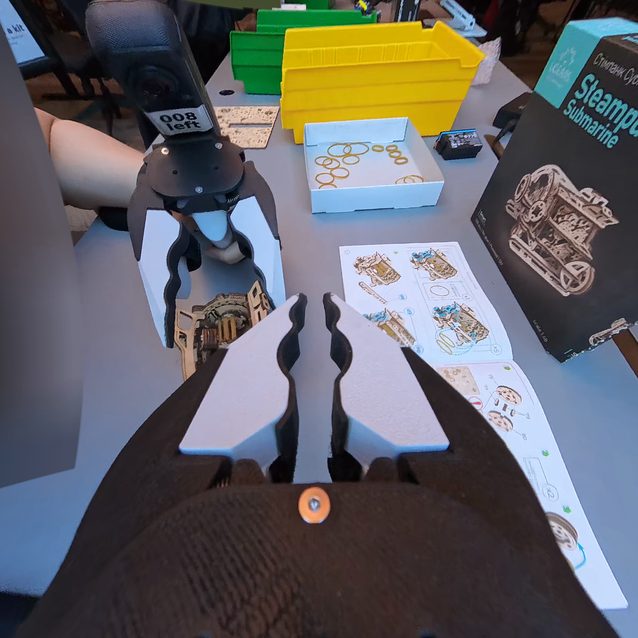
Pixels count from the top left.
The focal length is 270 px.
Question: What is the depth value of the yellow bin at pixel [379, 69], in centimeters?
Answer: Approximately 37.5 centimeters.

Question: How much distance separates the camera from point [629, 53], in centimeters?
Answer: Approximately 16.2 centimeters.

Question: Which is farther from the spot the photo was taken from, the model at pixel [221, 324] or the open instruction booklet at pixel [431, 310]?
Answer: The open instruction booklet.

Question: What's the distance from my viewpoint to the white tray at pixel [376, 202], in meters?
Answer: Approximately 0.348 meters.

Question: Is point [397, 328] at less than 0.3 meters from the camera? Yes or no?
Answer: Yes.

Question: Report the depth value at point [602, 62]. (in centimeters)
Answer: Approximately 17.7 centimeters.

